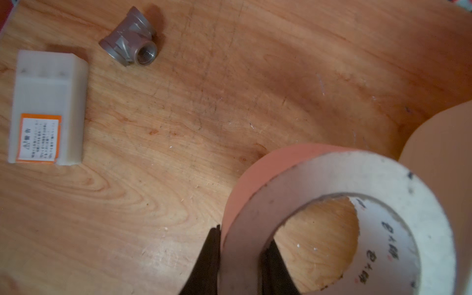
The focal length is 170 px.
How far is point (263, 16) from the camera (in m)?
0.18
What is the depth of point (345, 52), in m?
0.18
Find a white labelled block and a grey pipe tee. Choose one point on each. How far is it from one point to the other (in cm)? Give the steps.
White labelled block: at (48, 107), depth ~ 14.8 cm
Grey pipe tee: at (130, 43), depth ~ 14.8 cm
Offset across the image ~ 9.1 cm
Depth offset = 14.8 - 14.8 = 0.0 cm
Straight-line distance = sqrt(offset across the image**2 + depth offset**2) = sqrt(9.1**2 + 0.0**2) = 9.1 cm
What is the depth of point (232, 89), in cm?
17.5
